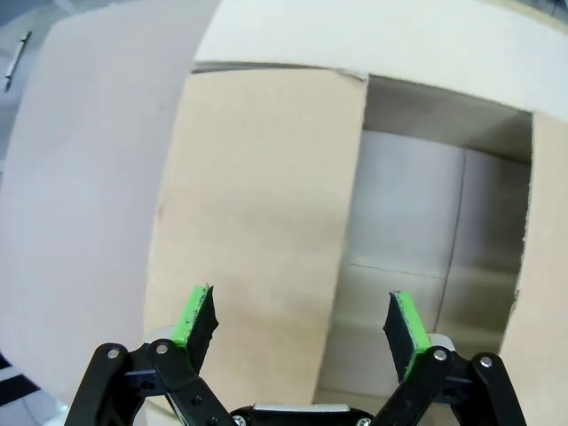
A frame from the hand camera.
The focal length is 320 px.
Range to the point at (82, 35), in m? Approximately 0.359 meters.
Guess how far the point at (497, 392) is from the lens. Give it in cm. Approximately 7.1 centimeters.
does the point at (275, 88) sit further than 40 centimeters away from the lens No.
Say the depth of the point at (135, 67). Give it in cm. Approximately 33.4 centimeters.
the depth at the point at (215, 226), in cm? Approximately 19.1 centimeters.
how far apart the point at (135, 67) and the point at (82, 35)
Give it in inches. Approximately 6.0 inches.
